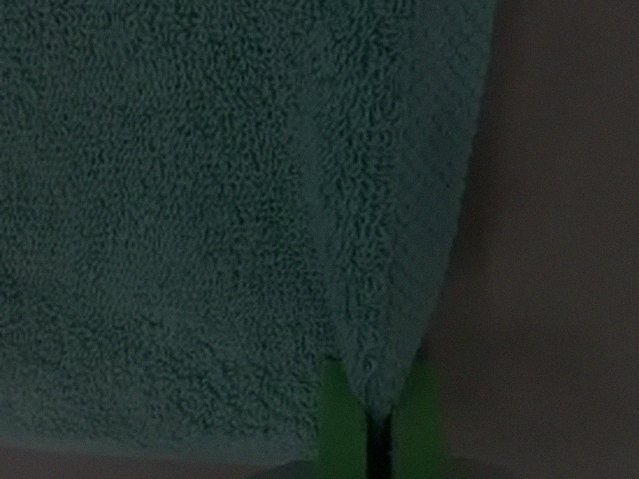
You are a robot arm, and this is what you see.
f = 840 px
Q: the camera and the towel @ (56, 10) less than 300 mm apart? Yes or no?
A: Yes.
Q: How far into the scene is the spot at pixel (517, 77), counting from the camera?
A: Approx. 132 mm.
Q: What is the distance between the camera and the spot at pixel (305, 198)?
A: Approx. 141 mm.
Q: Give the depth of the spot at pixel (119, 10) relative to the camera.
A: Approx. 134 mm.
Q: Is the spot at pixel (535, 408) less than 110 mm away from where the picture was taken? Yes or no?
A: No.
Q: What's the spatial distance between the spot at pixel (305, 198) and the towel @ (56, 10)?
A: Approx. 53 mm.
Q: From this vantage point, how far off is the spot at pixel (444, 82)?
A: Approx. 128 mm.
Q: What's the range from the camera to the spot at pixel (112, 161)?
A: Approx. 146 mm.
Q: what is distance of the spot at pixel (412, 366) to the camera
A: Approx. 141 mm.
